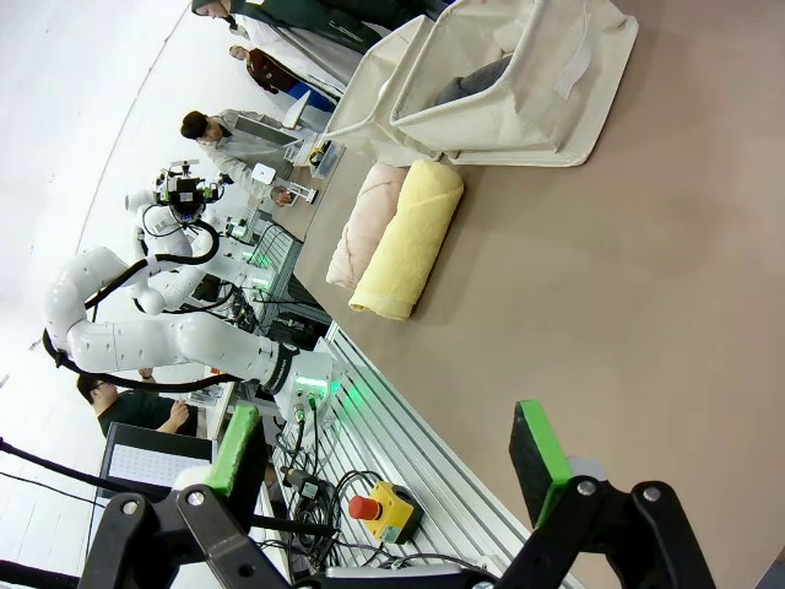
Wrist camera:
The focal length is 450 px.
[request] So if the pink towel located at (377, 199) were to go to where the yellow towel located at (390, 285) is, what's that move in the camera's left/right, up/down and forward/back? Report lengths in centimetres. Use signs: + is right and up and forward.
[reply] [+2.3, -14.2, -13.7]
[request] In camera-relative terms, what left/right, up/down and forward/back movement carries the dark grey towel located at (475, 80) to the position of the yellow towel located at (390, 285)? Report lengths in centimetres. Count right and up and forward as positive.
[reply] [-10.7, -26.0, +4.7]
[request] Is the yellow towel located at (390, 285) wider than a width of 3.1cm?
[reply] yes
